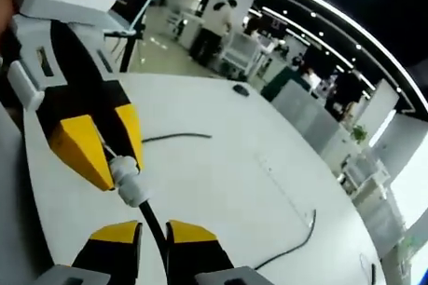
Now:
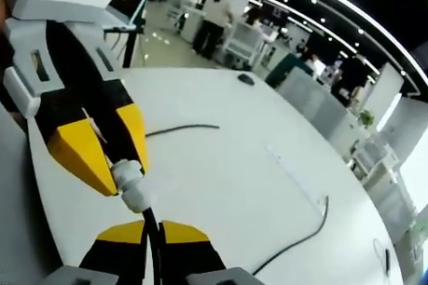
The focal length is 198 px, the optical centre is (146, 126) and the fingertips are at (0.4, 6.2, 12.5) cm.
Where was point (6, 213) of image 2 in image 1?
out of view
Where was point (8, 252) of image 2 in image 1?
[1, 251]
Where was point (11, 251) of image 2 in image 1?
[4, 249]
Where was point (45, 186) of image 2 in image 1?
[39, 187]
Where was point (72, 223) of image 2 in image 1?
[64, 225]
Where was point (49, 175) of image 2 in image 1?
[45, 175]
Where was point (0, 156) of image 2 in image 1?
out of view
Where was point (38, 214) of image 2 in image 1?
[31, 214]
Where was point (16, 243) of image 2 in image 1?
[8, 242]
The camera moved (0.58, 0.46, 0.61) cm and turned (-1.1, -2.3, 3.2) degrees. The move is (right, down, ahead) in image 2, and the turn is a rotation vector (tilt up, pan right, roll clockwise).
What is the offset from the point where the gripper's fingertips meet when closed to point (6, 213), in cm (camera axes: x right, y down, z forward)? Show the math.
Match in image 1: out of view, so can't triangulate
Depth by eye ~ 20.0 cm
Right of the camera ~ -19.2 cm
Down from the camera ~ 12.0 cm
Offset = (right, down, depth) - fingertips = (-19.2, 12.0, 20.0) - (0.4, 6.2, 12.5) = (-19.6, 5.8, 7.5) cm
Between the fingers? no
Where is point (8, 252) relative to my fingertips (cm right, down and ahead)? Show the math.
Match in image 1: (1, 251)
Lens distortion: too large to triangulate
Depth by eye ~ 16.3 cm
Right of the camera ~ -17.2 cm
Down from the camera ~ 15.9 cm
Offset = (right, down, depth) - fingertips = (-17.2, 15.9, 16.3) - (0.4, 6.2, 12.5) = (-17.6, 9.7, 3.8) cm
Between the fingers? no
